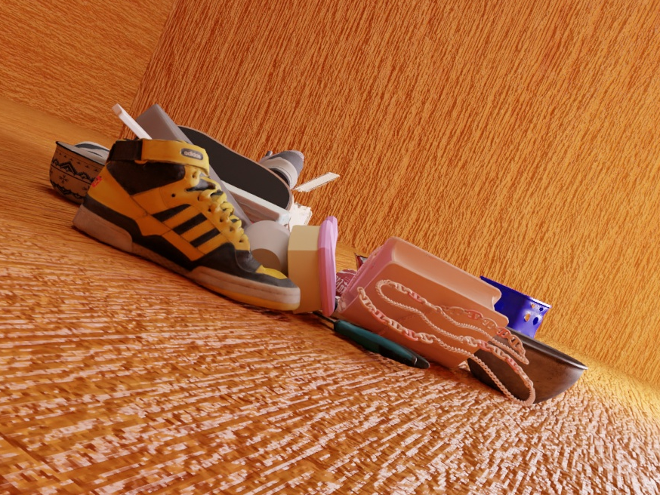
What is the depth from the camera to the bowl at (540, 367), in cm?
82.9
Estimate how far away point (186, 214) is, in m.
0.640
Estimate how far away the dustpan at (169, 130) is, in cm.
80.5
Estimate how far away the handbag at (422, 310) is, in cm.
72.9
